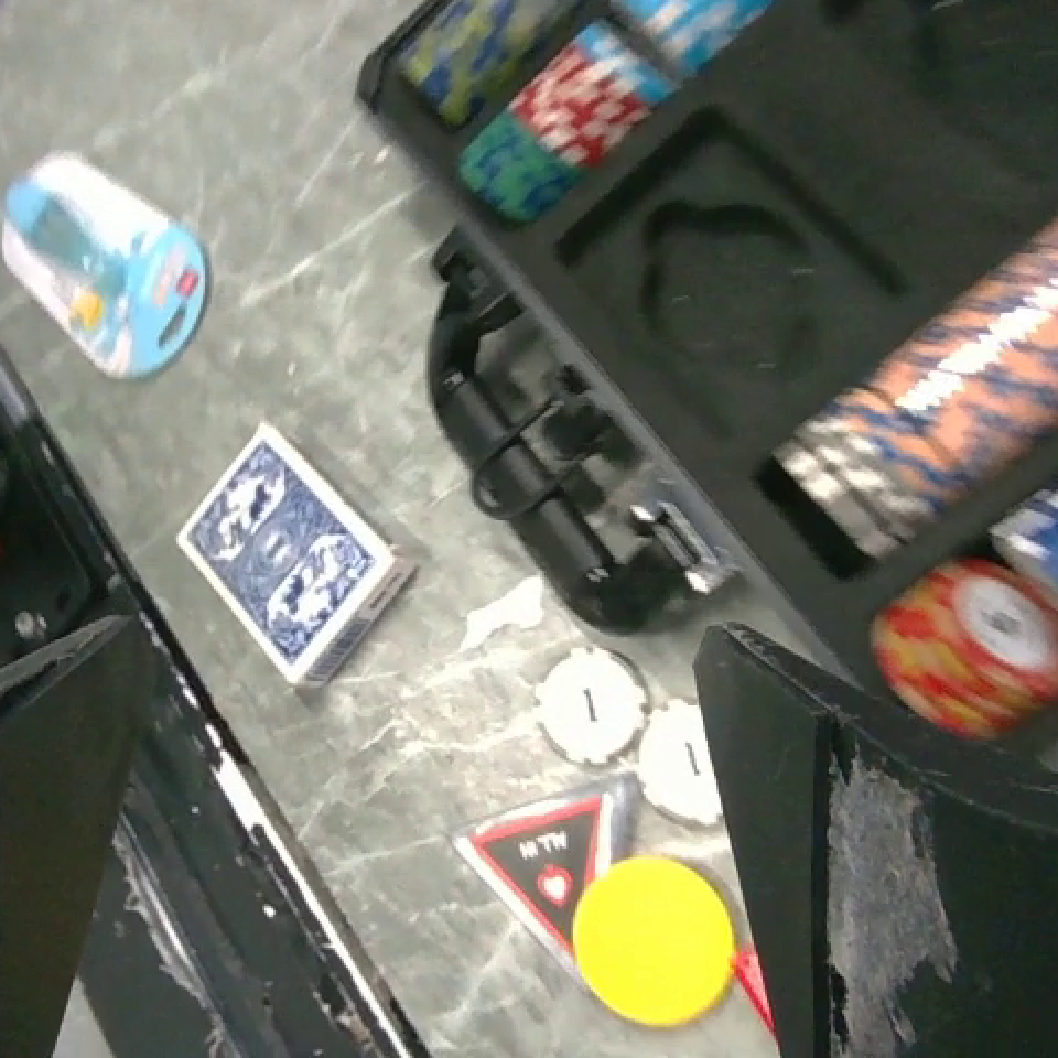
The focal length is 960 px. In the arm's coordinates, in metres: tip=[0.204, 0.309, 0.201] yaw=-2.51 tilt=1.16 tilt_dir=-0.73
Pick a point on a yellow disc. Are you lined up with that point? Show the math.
Yellow disc: pixel (651, 926)
Where the gripper would land if it went straight down: (690, 705)
Offset right in the image ≈ -0.014 m
Offset up in the image ≈ -0.070 m
Image right, in the arm's axes = (cos(yaw), sin(yaw)) = (cos(-2.51), sin(-2.51)) = (-0.807, -0.590)
Image up, in the arm's axes = (-sin(yaw), cos(yaw)) = (0.590, -0.807)
Move = offset right · image right + offset up · image up = -0.014 · (-0.807, -0.590) + (-0.070) · (0.590, -0.807) = (-0.030, 0.065) m
Target = tip + move = (0.204, 0.309) + (-0.030, 0.065) = (0.174, 0.374) m
Distance to move = √((-0.030)² + 0.065²) = 0.072 m
Lined up (within 0.02 m)? 0.072 ≥ 0.02, so no
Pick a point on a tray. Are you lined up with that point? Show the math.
Tray: pixel (891, 131)
Where the gripper would land if it went straight down: (690, 705)
Offset right in the image ≈ 0.079 m
Offset up in the image ≈ 0.157 m
Image right, in the arm's axes = (cos(yaw), sin(yaw)) = (cos(-2.51), sin(-2.51)) = (-0.807, -0.590)
Image up, in the arm's axes = (-sin(yaw), cos(yaw)) = (0.590, -0.807)
Move = offset right · image right + offset up · image up = 0.079 · (-0.807, -0.590) + 0.157 · (0.590, -0.807) = (0.029, -0.173) m
Target = tip + move = (0.204, 0.309) + (0.029, -0.173) = (0.233, 0.136) m
Distance to move = √(0.029² + (-0.173)²) = 0.175 m
Lined up (within 0.02 m)? 0.175 ≥ 0.02, so no
